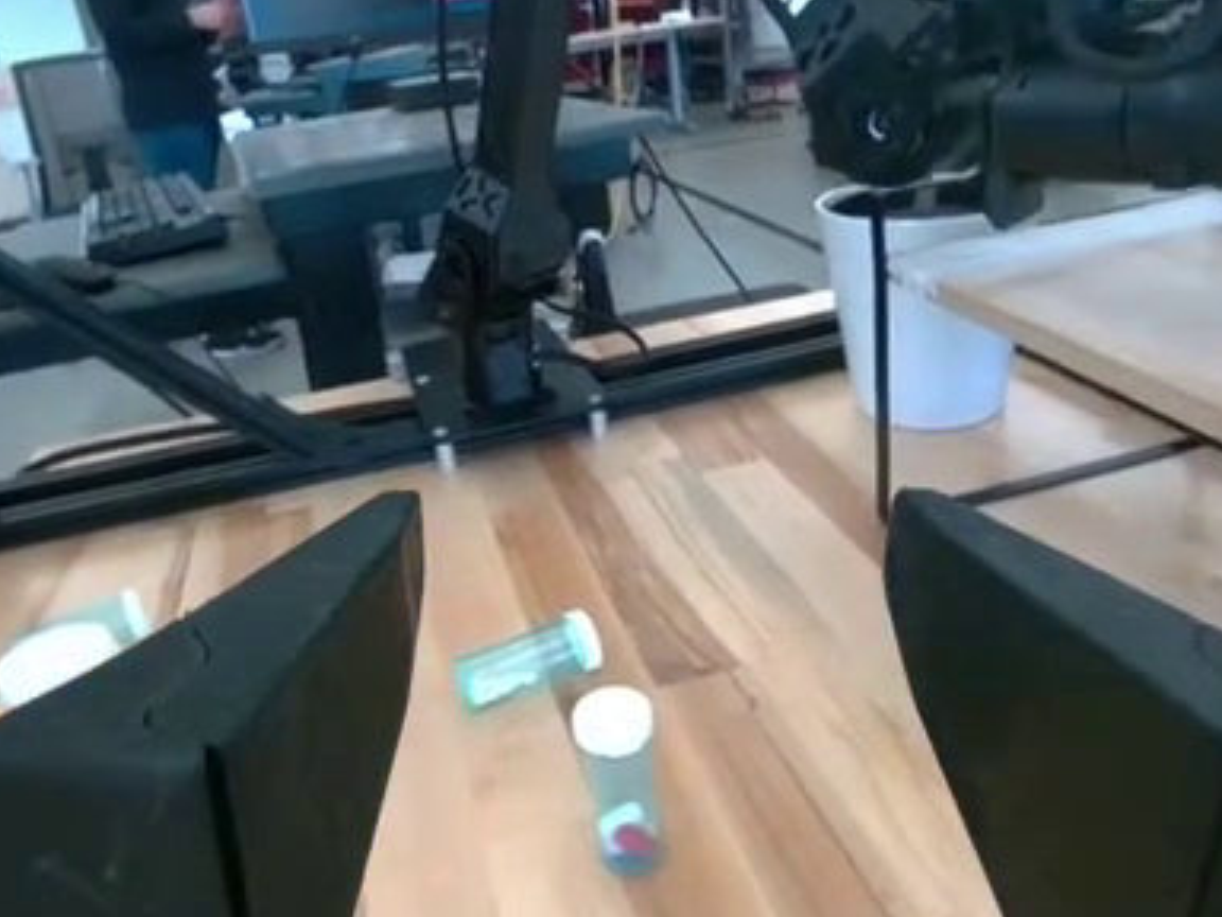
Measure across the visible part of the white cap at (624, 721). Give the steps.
True size ≈ 2.7 cm
Edge pixels: (574, 721), (653, 721)
Size in the image = 653 - 574 = 79 px
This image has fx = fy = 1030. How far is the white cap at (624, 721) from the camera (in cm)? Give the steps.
Depth = focal length * true size / size in the image = 1030 * 2.7 / 79 = 35.2 cm
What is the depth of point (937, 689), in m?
0.093
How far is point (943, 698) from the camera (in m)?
0.092
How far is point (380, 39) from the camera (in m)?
1.119
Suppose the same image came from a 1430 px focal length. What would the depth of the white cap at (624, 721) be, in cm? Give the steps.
Depth = focal length * true size / size in the image = 1430 * 2.7 / 79 = 48.9 cm
